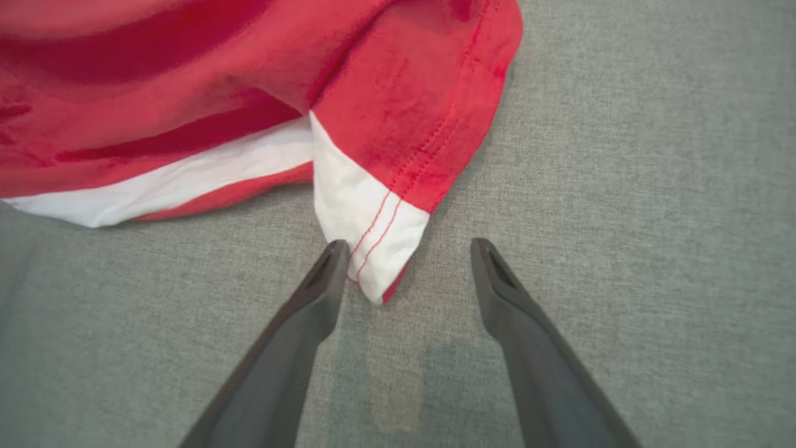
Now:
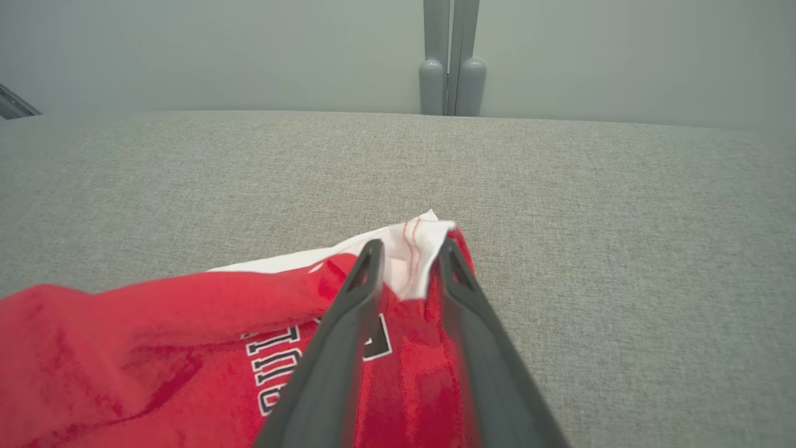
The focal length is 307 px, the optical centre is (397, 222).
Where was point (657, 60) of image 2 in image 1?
out of view
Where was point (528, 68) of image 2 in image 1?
out of view
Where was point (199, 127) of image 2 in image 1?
out of view
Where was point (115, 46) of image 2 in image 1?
out of view
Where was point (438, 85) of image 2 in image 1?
out of view
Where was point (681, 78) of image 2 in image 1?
out of view
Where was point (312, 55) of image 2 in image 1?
out of view
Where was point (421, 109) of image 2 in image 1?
out of view
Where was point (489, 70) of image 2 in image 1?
out of view
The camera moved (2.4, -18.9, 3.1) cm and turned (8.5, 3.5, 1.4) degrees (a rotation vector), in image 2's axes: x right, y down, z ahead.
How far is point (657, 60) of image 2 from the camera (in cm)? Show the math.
In image 1: out of view, so can't triangulate
Depth by eye ≈ 42.8 cm
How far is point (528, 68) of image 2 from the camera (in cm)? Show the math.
In image 1: out of view, so can't triangulate
Depth by eye ≈ 47.7 cm
